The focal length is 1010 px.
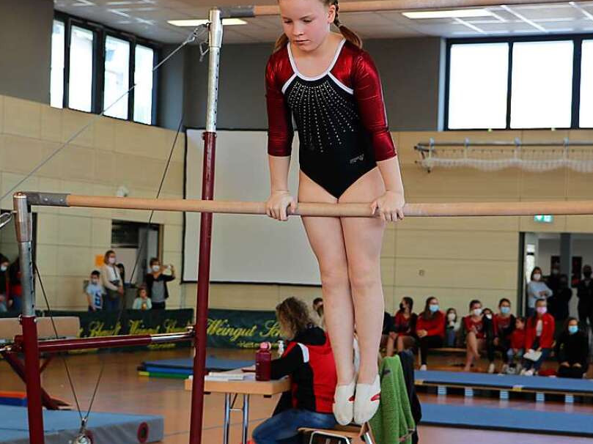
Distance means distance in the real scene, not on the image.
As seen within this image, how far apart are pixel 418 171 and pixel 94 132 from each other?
710cm

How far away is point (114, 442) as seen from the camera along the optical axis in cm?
999

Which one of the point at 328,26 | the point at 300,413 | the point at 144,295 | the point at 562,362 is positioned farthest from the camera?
the point at 144,295

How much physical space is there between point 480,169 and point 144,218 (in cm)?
749

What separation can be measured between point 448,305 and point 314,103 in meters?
18.6

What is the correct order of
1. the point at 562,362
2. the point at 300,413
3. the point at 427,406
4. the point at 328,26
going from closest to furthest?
1. the point at 328,26
2. the point at 300,413
3. the point at 427,406
4. the point at 562,362

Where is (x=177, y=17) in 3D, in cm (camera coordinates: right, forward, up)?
(-253, 2156, 434)

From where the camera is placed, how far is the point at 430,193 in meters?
22.4

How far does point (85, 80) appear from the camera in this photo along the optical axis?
21.7 m

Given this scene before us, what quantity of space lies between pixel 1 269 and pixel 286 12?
1634 centimetres

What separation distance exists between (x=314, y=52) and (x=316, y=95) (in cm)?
17

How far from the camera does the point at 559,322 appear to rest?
20.9m

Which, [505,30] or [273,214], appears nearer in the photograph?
[273,214]

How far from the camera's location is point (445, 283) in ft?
73.2

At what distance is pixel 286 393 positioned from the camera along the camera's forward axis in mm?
8407

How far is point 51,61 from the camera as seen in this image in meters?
20.6

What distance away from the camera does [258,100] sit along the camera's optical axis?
24072 mm

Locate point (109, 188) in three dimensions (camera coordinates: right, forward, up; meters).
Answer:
(-3.98, 21.69, 0.71)

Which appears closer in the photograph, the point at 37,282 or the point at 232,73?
the point at 37,282

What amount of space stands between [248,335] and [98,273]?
3.85m

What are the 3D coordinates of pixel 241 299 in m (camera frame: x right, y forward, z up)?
(-1.30, 23.96, -1.83)

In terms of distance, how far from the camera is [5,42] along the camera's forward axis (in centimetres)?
1916

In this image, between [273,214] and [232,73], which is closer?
[273,214]
